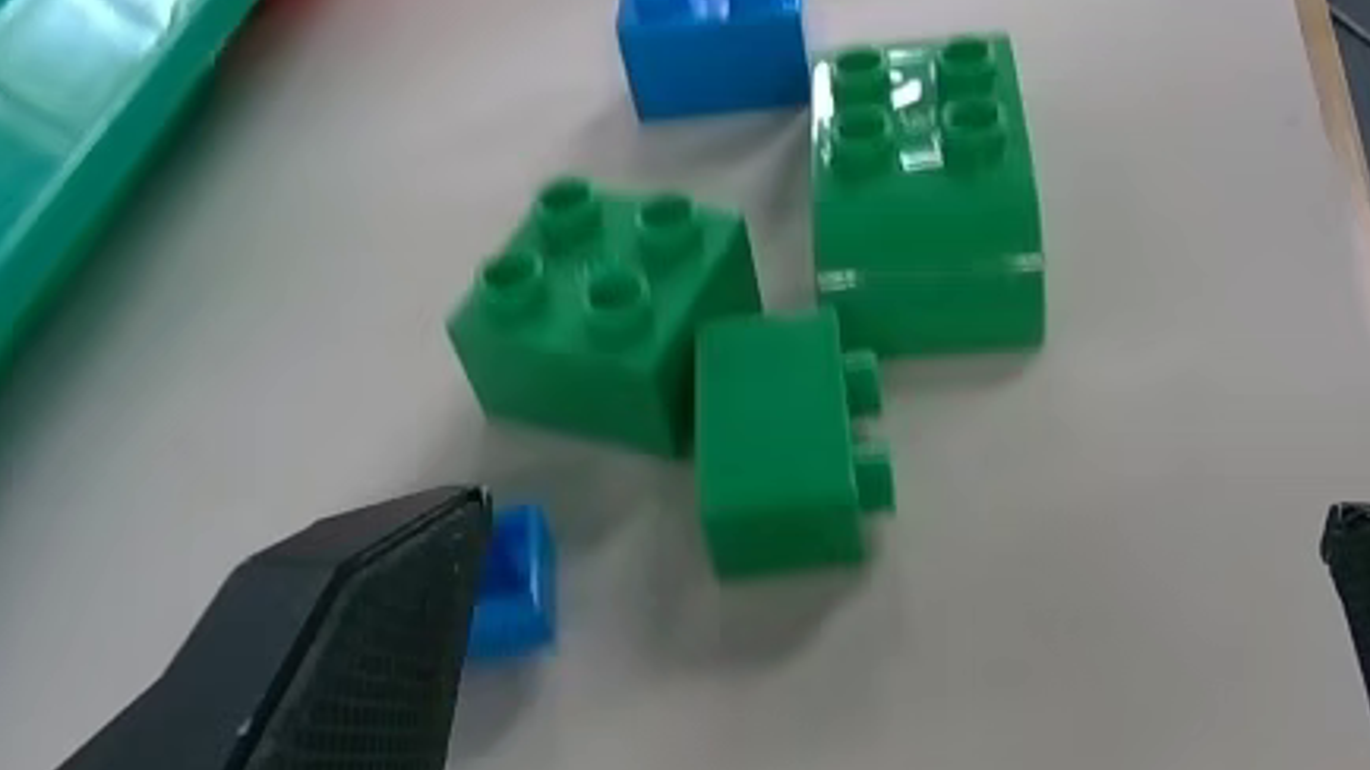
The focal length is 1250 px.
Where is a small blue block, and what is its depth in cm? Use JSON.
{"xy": [509, 582], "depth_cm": 15.1}
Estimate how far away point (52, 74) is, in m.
0.194
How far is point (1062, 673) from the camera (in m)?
0.145
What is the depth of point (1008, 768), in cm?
13.9
